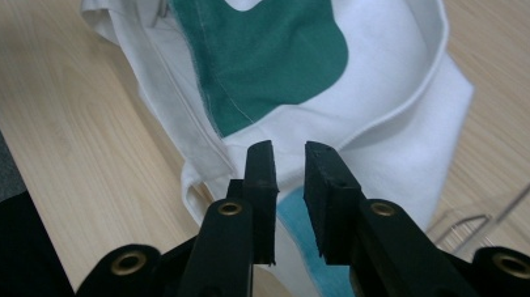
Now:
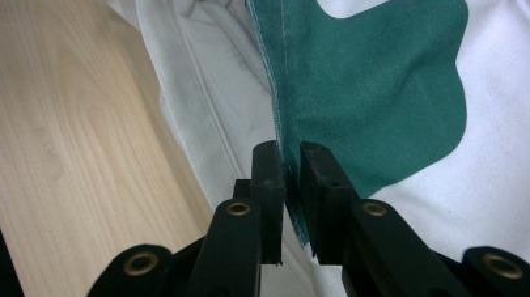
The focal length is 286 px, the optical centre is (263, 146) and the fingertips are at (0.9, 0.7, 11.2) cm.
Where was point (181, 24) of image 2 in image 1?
[148, 33]
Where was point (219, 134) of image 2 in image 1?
[183, 103]
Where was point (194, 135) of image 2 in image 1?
[163, 106]
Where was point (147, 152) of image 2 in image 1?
[132, 129]
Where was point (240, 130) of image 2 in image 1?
[195, 94]
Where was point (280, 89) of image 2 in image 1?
[199, 56]
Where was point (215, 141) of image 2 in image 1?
[180, 108]
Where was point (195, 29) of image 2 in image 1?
[158, 34]
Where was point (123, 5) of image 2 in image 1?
[107, 30]
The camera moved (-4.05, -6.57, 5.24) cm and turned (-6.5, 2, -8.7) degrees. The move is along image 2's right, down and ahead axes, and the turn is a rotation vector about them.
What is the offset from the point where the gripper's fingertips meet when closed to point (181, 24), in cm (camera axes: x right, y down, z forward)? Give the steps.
Match in image 1: (148, 33)
Lens distortion: small
Corrected for the turn = (148, 33) rotated by (6.5, -2, 8.7) degrees = (152, -27)
Disparity in y = -27 - 24 = -51 px
Pixels from centre = -27 - 146 = -173 px
Depth = (focal length * move down - pixels from centre * move ahead) / disparity = (286 * (-6.57) - (-173) * 5.24) / (-51) = (-1879.02 - (-906.52)) / (-51) = -972.5 / (-51) = 19.1 cm
Right of the camera = (x - centre x) * depth / focal length = (181 - 263) * 19.1 / 286 = -5.5 cm
Down from the camera = (y - centre y) * depth / focal length = (24 - 146) * 19.1 / 286 = -8.1 cm
Offset = (right, down, depth) - fingertips = (-5.5, -8.1, 19.1) - (0.9, 0.7, 11.2) = (-6.4, -8.8, 7.9) cm
Between the fingers? no
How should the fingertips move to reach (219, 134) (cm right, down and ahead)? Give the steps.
Match in image 1: (183, 103)
Lens distortion: small
Corrected for the turn = (183, 103) rotated by (6.5, -2, 8.7) degrees = (180, 56)
Disparity in y = 56 - 134 = -78 px
Pixels from centre = 56 - 146 = -90 px
Depth = (focal length * move down - pixels from centre * move ahead) / disparity = (286 * (-6.57) - (-90) * 5.24) / (-78) = (-1879.02 - (-471.6)) / (-78) = -1407.42 / (-78) = 18.0 cm
Right of the camera = (x - centre x) * depth / focal length = (219 - 263) * 18.0 / 286 = -2.8 cm
Down from the camera = (y - centre y) * depth / focal length = (134 - 146) * 18.0 / 286 = -0.8 cm
Offset = (right, down, depth) - fingertips = (-2.8, -0.8, 18.0) - (0.9, 0.7, 11.2) = (-3.7, -1.5, 6.8) cm
Between the fingers? no
